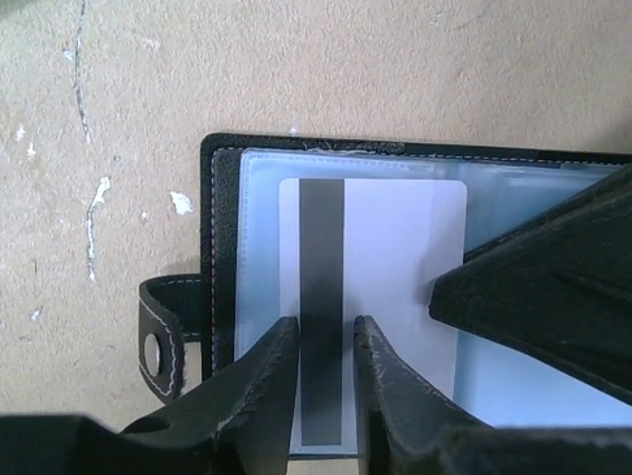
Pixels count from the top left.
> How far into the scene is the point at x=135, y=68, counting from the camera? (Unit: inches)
Approximately 5.6 in.
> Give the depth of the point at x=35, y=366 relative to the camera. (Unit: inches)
Approximately 6.1 in.
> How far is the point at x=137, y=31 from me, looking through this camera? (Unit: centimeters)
Approximately 14.0 cm.
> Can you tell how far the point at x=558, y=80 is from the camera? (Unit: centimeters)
Approximately 15.3 cm.
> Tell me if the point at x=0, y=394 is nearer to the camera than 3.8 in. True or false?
False.
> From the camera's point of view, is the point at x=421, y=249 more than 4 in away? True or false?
True.
